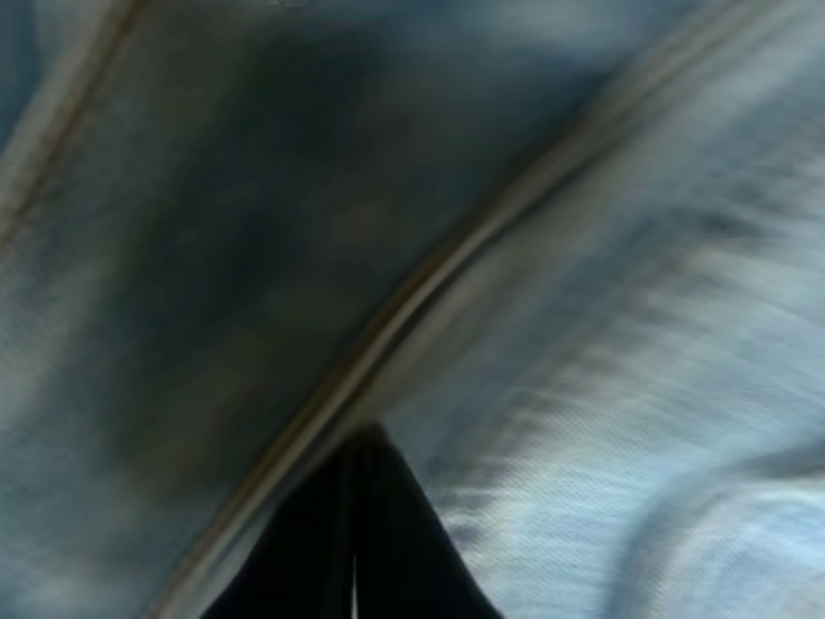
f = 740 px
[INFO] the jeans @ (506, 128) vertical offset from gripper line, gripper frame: up: 0.04 m
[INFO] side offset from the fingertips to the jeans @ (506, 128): right: 0.02 m
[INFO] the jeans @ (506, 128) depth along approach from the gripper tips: 0.02 m
